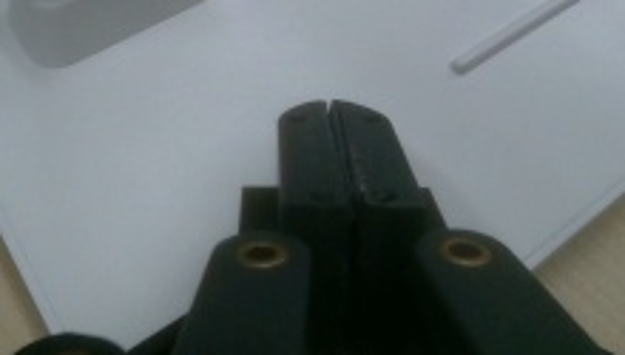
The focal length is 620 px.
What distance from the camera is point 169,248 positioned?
10.9cm

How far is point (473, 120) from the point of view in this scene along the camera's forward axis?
4.93 inches

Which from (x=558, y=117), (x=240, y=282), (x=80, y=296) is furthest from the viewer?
(x=558, y=117)

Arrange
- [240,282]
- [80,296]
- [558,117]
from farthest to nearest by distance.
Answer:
1. [558,117]
2. [80,296]
3. [240,282]

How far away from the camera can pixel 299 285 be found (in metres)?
0.066

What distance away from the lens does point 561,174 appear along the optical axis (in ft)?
0.400

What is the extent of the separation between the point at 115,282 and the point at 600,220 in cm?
9.8

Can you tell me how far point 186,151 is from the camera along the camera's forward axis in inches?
4.60

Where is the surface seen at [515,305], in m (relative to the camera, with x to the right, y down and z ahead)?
(0.020, 0.012, 0.064)

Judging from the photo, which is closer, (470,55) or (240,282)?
(240,282)

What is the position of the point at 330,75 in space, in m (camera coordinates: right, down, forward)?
(0.004, -0.021, 0.127)

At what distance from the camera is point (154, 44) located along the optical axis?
0.415 feet

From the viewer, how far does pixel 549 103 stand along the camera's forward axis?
129mm

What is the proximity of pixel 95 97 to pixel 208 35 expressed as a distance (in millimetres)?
27

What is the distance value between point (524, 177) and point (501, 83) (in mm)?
21

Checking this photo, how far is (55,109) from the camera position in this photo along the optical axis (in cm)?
11.8

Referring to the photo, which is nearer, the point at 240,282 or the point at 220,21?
the point at 240,282

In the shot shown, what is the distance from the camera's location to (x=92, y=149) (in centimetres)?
11.6

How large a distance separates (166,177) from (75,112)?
24 millimetres

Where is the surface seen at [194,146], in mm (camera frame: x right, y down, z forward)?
(-23, -6, 117)

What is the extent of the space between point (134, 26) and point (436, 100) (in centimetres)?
6.4

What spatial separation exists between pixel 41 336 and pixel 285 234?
2.50 inches

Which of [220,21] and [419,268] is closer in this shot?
[419,268]
